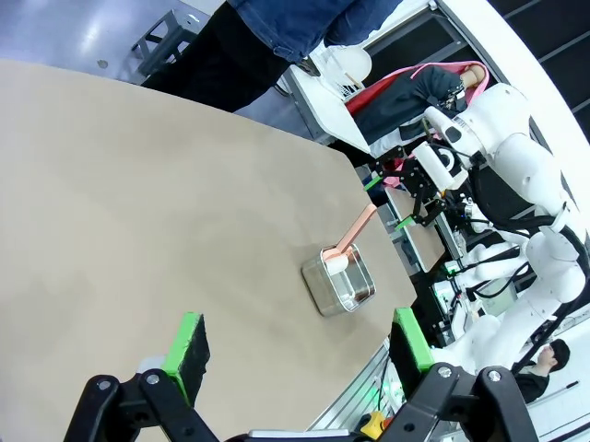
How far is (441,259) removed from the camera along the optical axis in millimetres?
2568

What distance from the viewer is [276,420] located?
0.392 meters

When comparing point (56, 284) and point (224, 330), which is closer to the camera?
point (56, 284)

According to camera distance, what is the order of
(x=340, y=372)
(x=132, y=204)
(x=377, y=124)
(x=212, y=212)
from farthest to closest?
(x=377, y=124) → (x=340, y=372) → (x=212, y=212) → (x=132, y=204)

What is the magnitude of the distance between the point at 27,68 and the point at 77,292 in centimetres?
31.6

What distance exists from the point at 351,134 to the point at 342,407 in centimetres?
121.7

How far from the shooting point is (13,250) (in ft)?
0.772

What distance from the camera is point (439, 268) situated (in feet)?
7.529

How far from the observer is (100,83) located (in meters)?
0.416

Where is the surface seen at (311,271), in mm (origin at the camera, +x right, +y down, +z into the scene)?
(30, 81, 598)

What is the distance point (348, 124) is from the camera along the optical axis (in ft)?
5.261

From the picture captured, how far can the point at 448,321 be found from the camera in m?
1.883

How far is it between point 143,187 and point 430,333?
1.867 m

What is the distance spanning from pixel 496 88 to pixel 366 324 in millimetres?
555

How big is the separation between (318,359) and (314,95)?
3.841ft

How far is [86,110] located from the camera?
0.376 m

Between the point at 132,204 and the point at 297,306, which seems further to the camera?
the point at 297,306

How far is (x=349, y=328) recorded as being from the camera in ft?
2.153

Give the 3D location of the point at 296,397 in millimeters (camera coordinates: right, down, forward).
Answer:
(3, 249, 444)

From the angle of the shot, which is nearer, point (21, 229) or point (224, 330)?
point (21, 229)

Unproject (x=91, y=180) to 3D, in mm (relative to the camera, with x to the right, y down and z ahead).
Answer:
(-241, -54, 346)

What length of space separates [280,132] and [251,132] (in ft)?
0.490

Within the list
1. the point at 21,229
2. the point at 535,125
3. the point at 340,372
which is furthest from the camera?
the point at 535,125
